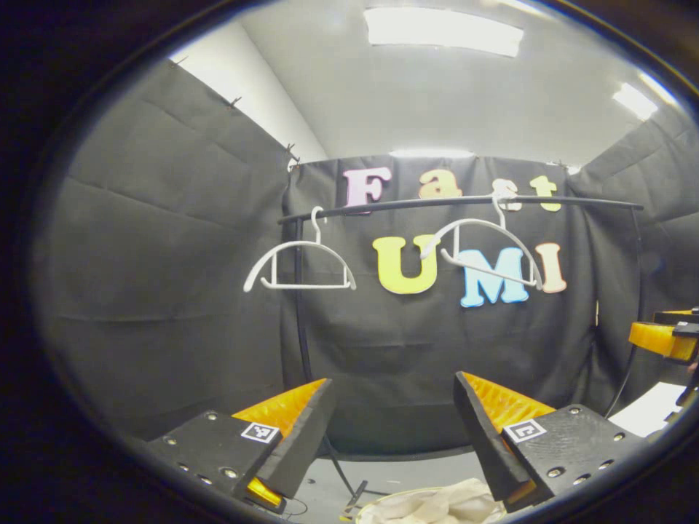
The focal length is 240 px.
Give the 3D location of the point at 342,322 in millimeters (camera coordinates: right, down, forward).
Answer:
(-26, 213, 701)

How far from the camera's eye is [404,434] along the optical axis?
584 mm

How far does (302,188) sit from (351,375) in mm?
762

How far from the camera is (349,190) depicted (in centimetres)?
79.0

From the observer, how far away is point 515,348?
0.570 m

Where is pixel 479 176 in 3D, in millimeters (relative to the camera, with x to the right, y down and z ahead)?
(438, -347, 668)

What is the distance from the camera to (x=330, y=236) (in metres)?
0.750

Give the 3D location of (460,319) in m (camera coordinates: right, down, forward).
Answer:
(0.328, 0.200, 0.620)

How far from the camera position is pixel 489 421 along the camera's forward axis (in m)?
0.062

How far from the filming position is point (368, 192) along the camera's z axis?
2.542 feet

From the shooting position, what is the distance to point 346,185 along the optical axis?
0.792 m

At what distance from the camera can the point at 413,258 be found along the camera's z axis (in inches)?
27.57

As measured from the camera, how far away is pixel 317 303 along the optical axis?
2.368 feet

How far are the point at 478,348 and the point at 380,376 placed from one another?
13.21 inches

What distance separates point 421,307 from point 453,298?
0.334ft

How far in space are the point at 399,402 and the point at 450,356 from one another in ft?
0.860

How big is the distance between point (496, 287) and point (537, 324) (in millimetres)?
229

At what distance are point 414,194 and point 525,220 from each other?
39.6 centimetres
